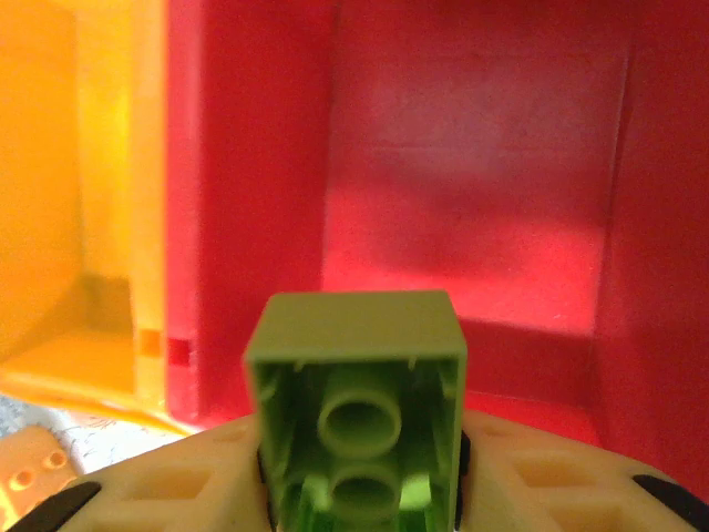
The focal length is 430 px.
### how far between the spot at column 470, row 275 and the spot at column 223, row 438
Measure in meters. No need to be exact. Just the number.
0.10

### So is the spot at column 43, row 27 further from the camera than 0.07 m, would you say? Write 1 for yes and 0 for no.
1

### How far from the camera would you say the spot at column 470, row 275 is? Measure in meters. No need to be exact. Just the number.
0.15

